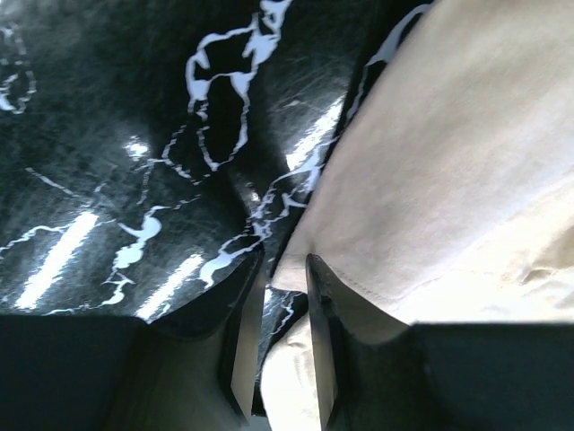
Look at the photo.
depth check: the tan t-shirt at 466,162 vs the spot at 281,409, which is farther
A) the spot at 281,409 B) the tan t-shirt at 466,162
A

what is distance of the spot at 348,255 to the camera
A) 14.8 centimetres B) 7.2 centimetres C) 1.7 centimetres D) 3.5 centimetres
A

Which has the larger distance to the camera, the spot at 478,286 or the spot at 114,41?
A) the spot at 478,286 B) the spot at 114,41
A

